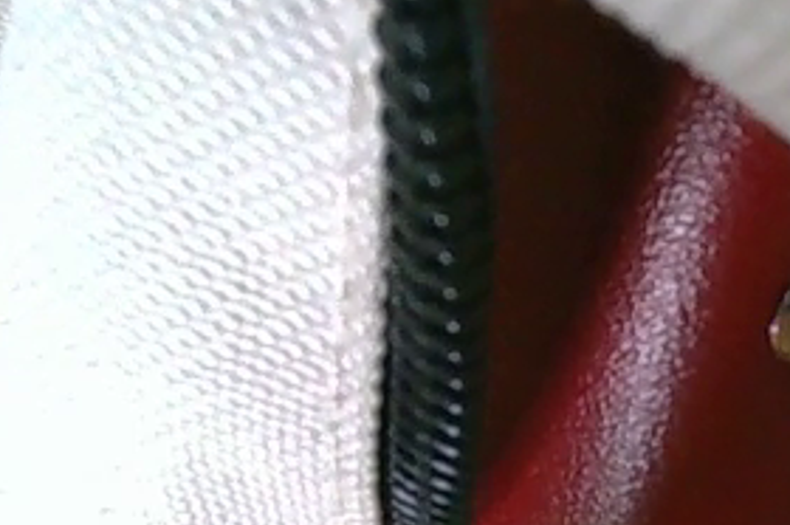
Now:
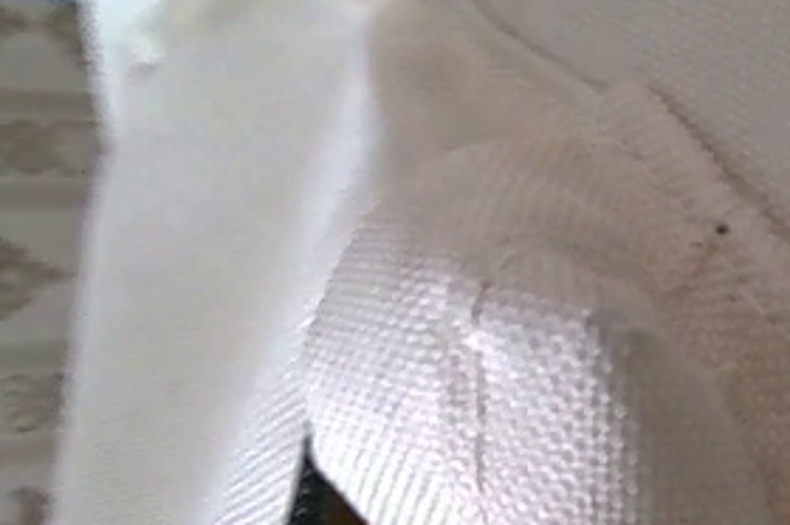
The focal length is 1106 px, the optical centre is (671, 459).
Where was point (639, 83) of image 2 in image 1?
out of view
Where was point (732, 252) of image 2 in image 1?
out of view
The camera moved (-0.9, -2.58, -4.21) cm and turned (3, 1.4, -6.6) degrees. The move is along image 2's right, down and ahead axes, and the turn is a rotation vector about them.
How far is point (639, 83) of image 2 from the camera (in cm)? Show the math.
Match in image 1: out of view, so can't triangulate
Depth by eye ≈ 10.0 cm
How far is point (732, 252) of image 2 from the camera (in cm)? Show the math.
Match in image 1: out of view, so can't triangulate
Depth by eye ≈ 8.5 cm
